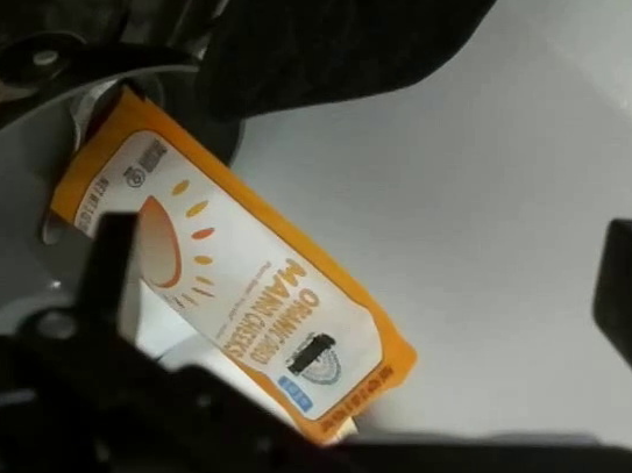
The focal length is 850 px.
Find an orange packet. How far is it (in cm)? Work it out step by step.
Position in the image: (236, 271)
Edges: (85, 138), (375, 401)
Size in the image = sqrt((375 - 85)**2 + (401 - 138)**2) = 391 px
Physical size ~ 18.9 cm
Distance from the camera = focal length * physical size / size in the image = 850 * 18.9 / 391 = 41.1 cm
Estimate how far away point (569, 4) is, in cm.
45.4
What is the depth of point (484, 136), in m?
0.52
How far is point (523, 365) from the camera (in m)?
0.55
